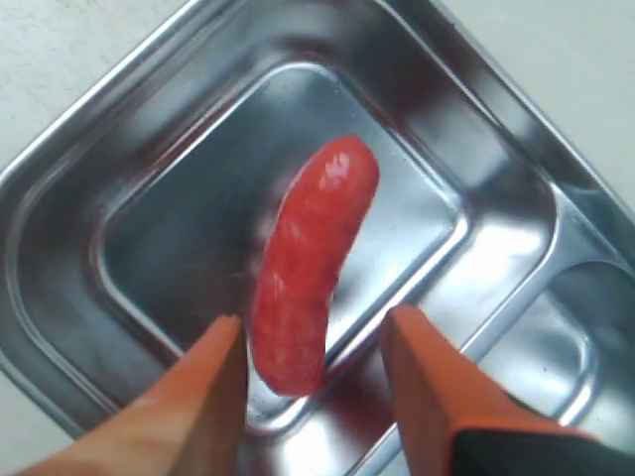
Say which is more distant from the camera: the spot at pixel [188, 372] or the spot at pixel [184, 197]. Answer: The spot at pixel [184, 197].
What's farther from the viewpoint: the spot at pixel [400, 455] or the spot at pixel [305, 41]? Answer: The spot at pixel [305, 41].
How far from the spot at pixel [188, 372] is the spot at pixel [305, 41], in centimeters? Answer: ~13.3 cm.
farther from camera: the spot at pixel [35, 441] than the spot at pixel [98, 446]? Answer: Yep.
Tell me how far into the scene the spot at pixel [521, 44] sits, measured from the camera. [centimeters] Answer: ~20.8 cm.
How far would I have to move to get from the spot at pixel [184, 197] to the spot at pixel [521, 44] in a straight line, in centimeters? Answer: ~15.3 cm.
